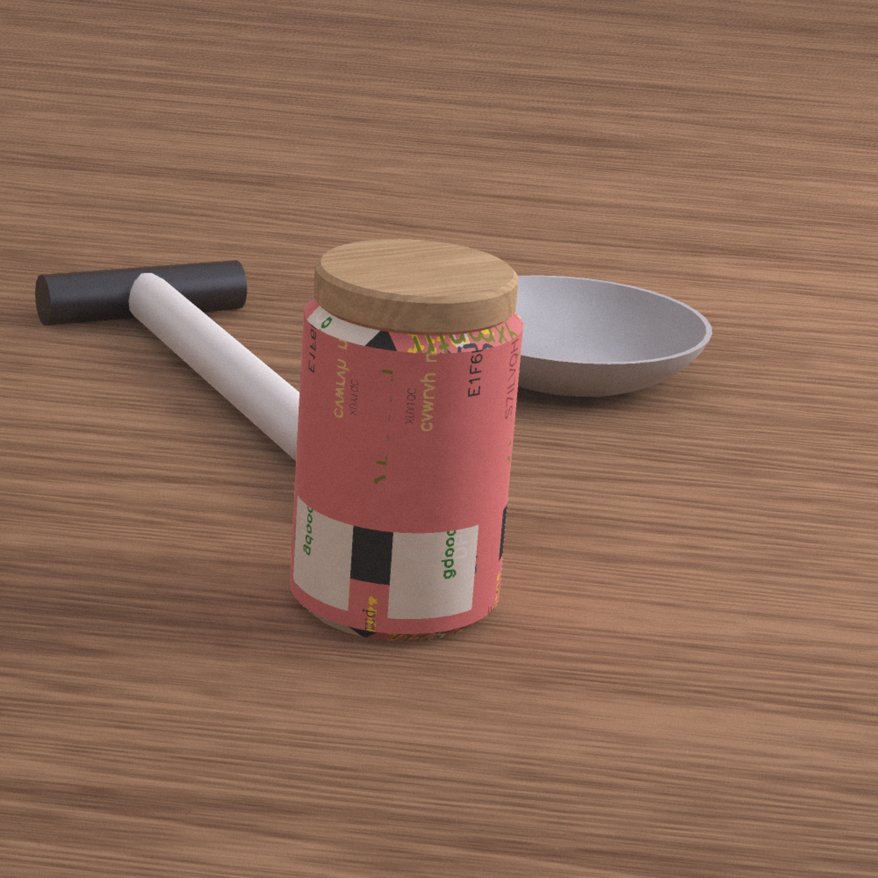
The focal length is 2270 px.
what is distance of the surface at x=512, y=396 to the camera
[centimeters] 85.9 cm.
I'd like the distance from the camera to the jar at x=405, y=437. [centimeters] 83.6 cm.
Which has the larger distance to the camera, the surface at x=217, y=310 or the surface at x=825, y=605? The surface at x=217, y=310.
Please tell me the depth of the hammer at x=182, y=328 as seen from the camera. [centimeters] 113.7 cm.
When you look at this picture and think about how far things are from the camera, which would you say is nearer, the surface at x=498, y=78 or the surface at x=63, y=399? The surface at x=63, y=399.
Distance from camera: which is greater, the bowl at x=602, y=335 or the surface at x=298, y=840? The bowl at x=602, y=335.
